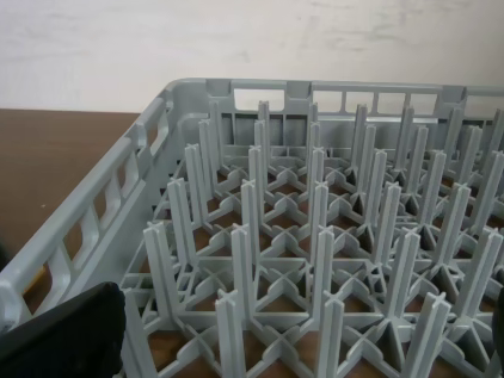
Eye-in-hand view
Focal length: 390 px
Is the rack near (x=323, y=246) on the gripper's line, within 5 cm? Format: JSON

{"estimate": false}

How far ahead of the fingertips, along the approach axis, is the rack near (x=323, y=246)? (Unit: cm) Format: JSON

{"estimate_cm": 13}

